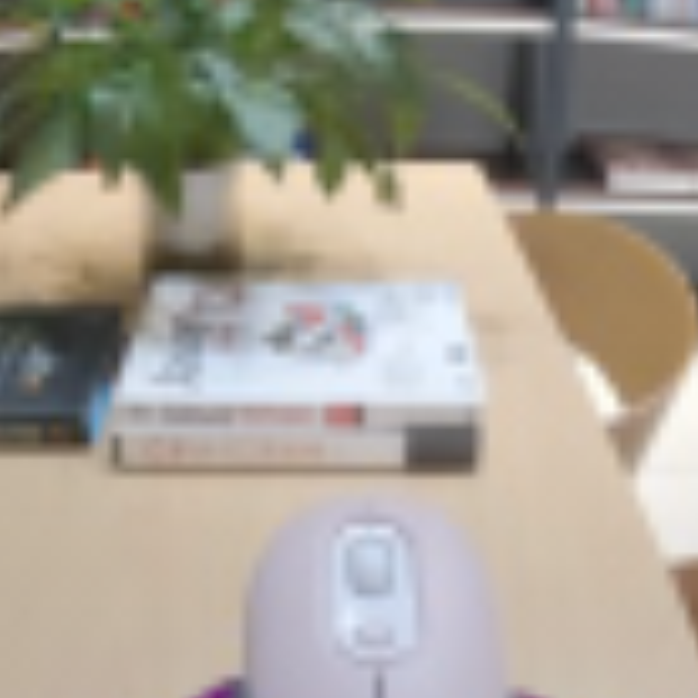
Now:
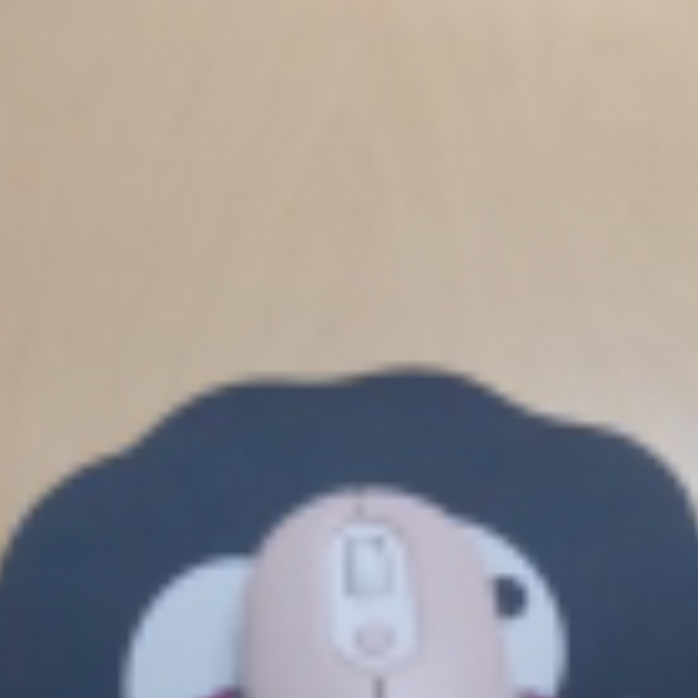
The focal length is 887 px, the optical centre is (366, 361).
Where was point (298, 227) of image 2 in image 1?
out of view
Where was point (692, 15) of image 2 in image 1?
[403, 527]
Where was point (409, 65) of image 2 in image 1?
[170, 597]
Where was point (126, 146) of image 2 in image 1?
out of view
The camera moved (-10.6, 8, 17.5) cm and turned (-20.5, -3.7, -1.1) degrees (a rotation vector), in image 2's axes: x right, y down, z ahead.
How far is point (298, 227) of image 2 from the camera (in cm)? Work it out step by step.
In image 1: out of view, so can't triangulate
Depth ≈ 31.0 cm
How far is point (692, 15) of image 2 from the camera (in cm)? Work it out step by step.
In image 1: (403, 527)
Lens distortion: too large to triangulate
Depth ≈ 41.3 cm
